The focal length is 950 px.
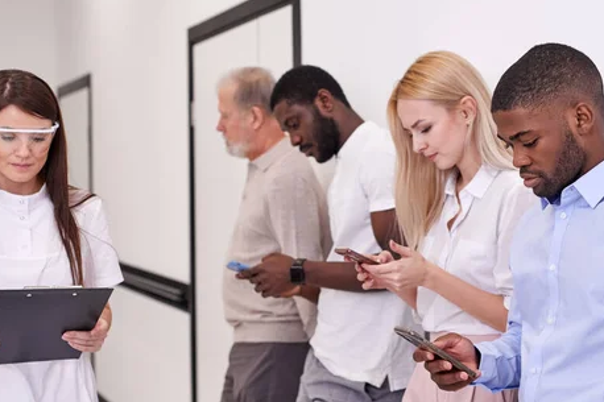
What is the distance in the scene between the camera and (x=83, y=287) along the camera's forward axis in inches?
81.0

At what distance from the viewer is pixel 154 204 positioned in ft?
17.1

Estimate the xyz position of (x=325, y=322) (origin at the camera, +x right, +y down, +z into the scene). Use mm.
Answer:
(68, 356, 2792)

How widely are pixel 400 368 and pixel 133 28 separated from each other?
3457 mm

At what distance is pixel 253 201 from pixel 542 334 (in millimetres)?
1519

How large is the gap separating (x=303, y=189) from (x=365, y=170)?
42cm

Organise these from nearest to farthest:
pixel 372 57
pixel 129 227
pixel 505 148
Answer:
pixel 505 148 → pixel 372 57 → pixel 129 227

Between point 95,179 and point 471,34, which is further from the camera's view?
point 95,179

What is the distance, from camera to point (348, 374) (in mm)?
2659

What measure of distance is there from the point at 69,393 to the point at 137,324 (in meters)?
3.45

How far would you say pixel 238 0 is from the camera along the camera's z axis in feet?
13.0

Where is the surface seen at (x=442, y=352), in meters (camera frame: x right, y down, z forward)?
(0.25, 0.27, 1.68)

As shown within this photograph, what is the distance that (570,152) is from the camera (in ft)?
5.49

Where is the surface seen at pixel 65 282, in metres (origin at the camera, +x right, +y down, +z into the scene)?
(-0.55, 0.19, 2.22)

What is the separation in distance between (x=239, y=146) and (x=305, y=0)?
1.99 feet

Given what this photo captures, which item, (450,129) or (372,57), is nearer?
(450,129)

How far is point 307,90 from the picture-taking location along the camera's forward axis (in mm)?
2807

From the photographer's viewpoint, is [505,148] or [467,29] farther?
[467,29]

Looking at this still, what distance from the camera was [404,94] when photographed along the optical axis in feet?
7.33

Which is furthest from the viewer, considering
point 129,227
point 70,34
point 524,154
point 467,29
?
point 70,34

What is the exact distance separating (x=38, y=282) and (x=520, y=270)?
3.58 ft

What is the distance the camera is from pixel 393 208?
102 inches

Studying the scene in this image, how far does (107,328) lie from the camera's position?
226cm
